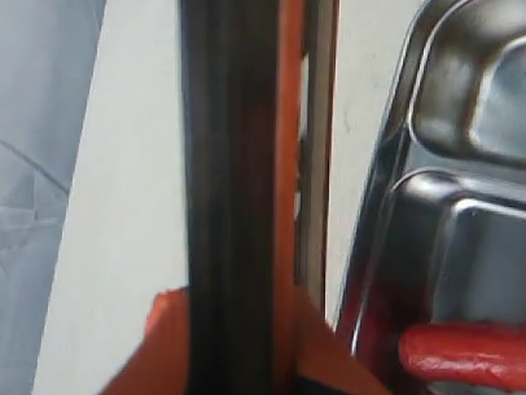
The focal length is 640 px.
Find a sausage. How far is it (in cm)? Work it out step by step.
Location: (513, 359)
Edge pixels: (510, 391), (517, 326)
Size in the image = √((517 - 510)² + (391 - 326)²) = 65 px
Actual size ≈ 2.7 cm
Distance from the camera = focal length × actual size / size in the image = 640 × 2.7 / 65 = 26.6 cm
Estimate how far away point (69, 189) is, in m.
0.621
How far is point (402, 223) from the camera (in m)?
0.305
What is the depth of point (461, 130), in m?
0.322
